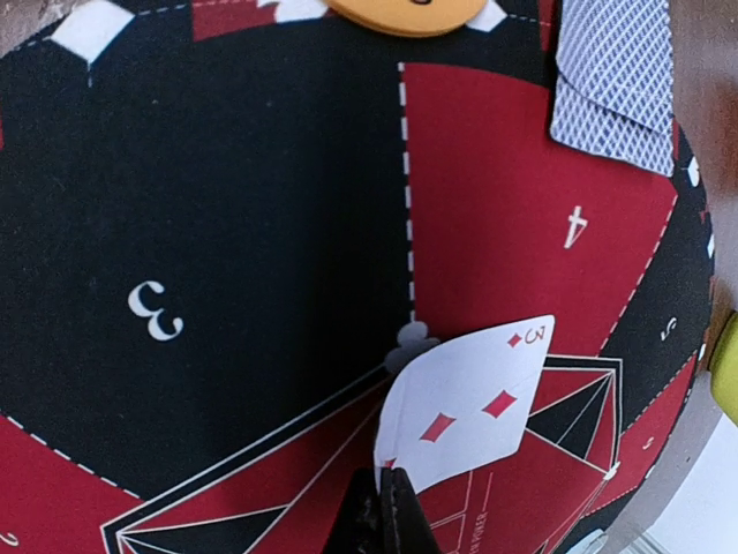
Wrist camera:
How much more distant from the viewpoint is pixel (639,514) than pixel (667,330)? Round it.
16 cm
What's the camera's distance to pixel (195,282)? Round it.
7 cm
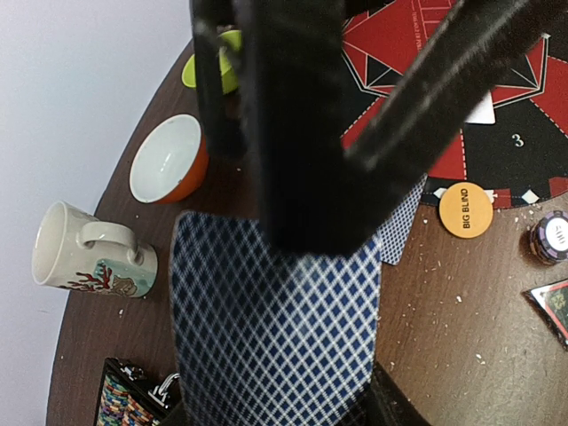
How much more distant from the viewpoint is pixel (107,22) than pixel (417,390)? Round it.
18 cm
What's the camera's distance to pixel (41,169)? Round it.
36 cm
